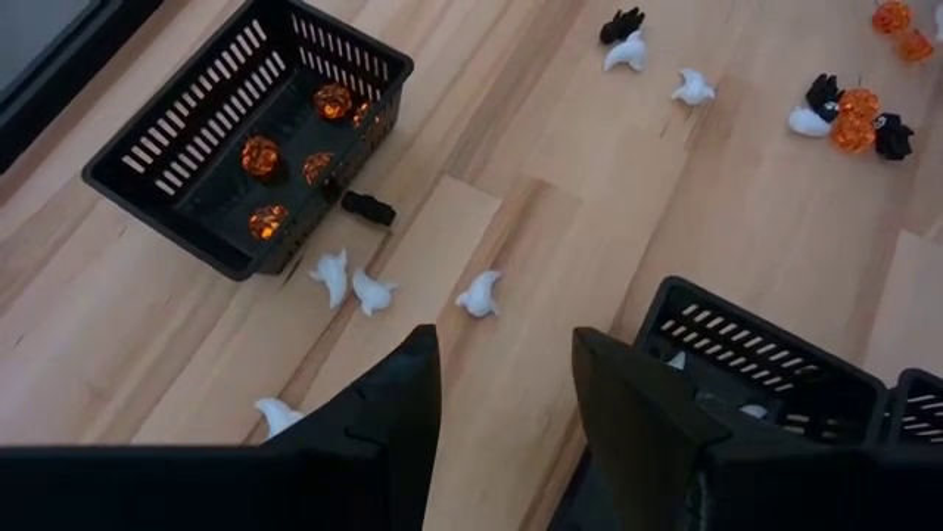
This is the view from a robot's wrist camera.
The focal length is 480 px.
1. Is the gap between the fingertips and the white ghost at (476, 301) smaller than 30 centimetres? Return a boolean.
true
2. How far in front of the end effector tip, along its axis, is the orange rounded decoration at (332, 98) in cm? Tell me briefly.
23.6 centimetres forward.
3. If we only count the gripper's forward direction, how far is the black basket at (283, 50) from the fingertips in cm? Tell me briefly.
Approximately 24.6 centimetres.
